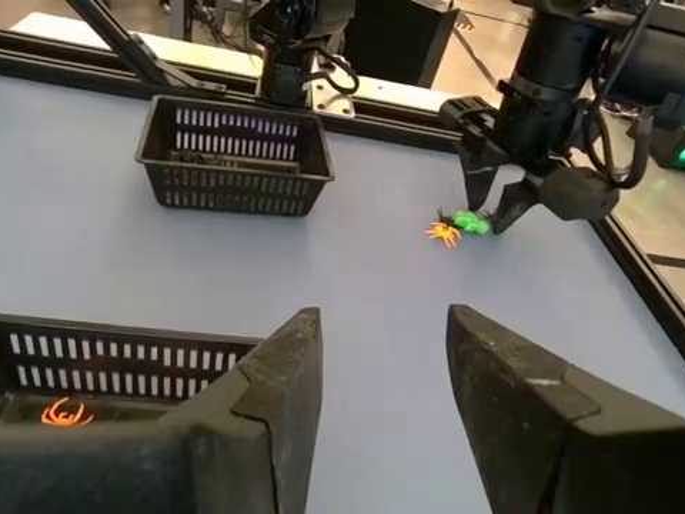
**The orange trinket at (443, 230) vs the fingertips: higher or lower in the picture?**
Higher

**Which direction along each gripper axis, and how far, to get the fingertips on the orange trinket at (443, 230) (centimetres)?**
Right 9.3 centimetres / down 8.2 centimetres / forward 33.8 centimetres

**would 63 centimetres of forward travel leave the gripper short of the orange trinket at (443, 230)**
No

